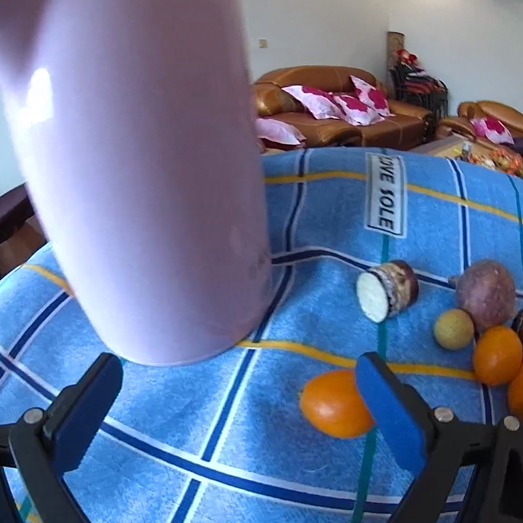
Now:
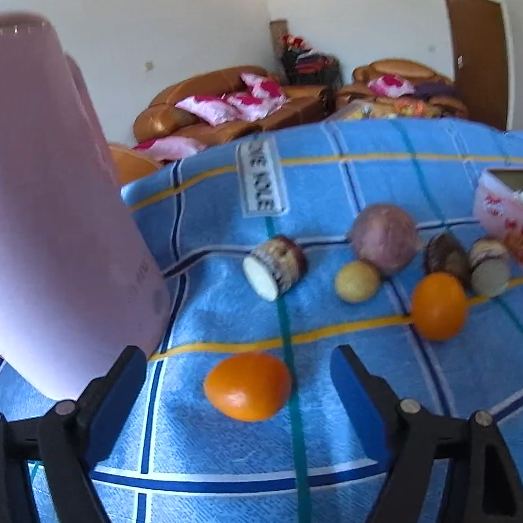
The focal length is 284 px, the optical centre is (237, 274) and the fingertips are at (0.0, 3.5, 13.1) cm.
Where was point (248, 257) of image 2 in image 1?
[367, 273]
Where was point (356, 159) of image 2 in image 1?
[474, 206]
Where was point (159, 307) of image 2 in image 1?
[265, 294]
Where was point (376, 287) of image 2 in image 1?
[469, 340]
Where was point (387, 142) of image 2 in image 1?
[503, 199]
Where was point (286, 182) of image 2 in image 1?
[408, 207]
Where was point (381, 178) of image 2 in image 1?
[490, 233]
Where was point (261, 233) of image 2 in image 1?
[376, 250]
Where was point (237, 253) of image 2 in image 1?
[351, 263]
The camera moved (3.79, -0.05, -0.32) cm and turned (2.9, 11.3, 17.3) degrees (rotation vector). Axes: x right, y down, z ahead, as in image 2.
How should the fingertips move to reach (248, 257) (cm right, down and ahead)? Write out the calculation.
In image 1: (367, 273)
Lens distortion: too large to triangulate
Depth by eye: about 17.1 cm
Right of the camera = (x - centre x) * depth / focal length = (248 - 237) * 17.1 / 284 = 0.7 cm
Down from the camera = (y - centre y) * depth / focal length = (257 - 274) * 17.1 / 284 = -1.0 cm
From the fingertips = (right, down, depth) - fingertips = (0.7, -1.0, 17.1) - (0.0, 3.5, 13.1) = (0.7, -4.5, 4.0) cm
Would closing now pinch that exact spot? no
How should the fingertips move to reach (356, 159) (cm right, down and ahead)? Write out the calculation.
In image 1: (474, 206)
Lens distortion: too large to triangulate
Depth by eye: about 22.5 cm
Right of the camera: about 10.8 cm
Down from the camera: about -10.5 cm
From the fingertips = (right, down, depth) - fingertips = (10.8, -10.5, 22.5) - (0.0, 3.5, 13.1) = (10.8, -14.0, 9.4) cm
Would closing now pinch that exact spot? no
